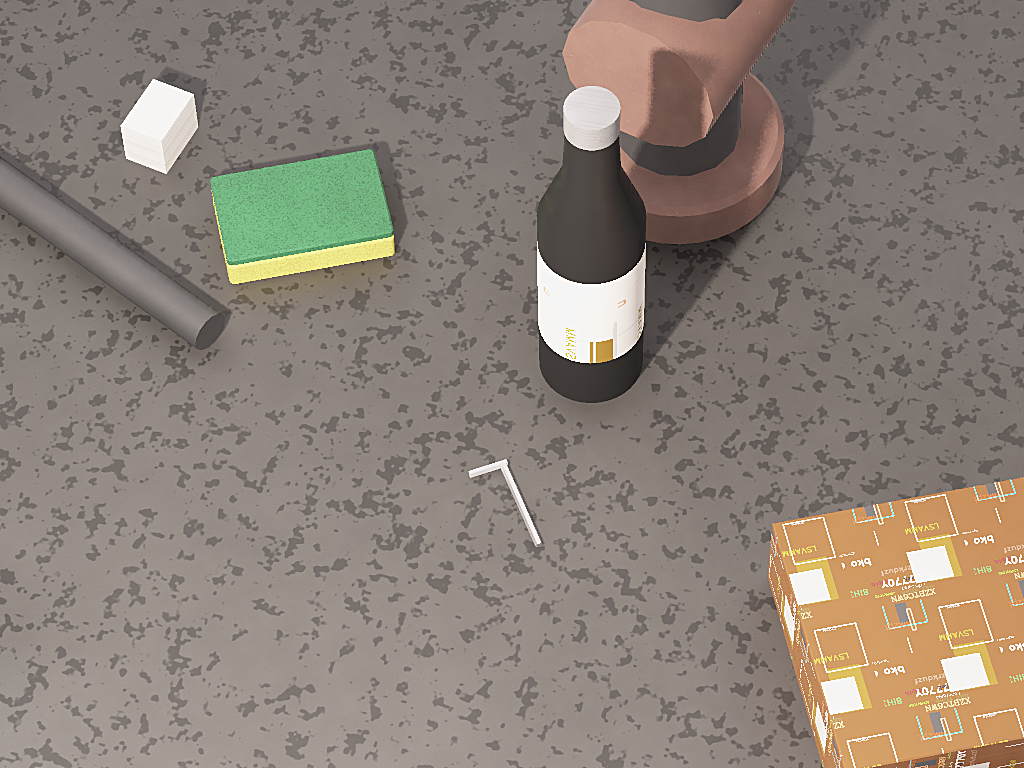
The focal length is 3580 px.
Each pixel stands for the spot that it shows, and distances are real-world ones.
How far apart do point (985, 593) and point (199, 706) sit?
16.89 inches

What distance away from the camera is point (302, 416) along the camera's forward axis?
2056 mm

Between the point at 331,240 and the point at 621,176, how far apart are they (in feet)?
0.78

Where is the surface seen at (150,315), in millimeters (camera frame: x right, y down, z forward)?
(-211, -40, 2088)

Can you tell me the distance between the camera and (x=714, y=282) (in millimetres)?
2106

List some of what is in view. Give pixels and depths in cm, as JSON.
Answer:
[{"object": "hex key", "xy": [515, 494], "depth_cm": 201.9}, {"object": "bottle", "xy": [591, 259], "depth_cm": 194.5}]

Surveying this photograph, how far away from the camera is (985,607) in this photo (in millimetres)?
1909

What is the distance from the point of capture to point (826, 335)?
208.3cm

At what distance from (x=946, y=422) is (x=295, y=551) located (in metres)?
0.38

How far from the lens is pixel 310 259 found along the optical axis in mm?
2104

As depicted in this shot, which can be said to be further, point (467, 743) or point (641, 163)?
point (641, 163)

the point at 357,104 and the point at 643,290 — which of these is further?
the point at 357,104

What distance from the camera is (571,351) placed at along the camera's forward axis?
2020 mm

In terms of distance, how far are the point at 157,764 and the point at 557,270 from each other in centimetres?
34.5

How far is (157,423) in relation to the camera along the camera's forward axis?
2.06 m

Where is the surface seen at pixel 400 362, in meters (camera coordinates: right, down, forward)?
(-0.065, -0.012, 2.076)

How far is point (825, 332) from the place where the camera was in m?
2.08
